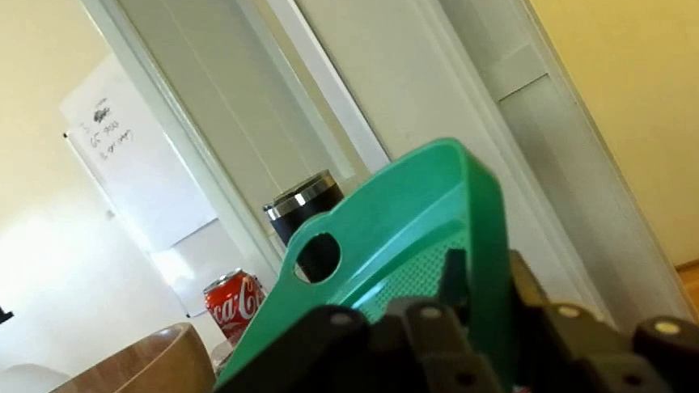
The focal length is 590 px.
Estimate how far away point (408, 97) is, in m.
1.608
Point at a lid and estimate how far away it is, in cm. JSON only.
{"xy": [292, 199], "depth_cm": 63.7}
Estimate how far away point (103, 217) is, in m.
2.253
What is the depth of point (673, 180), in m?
1.919
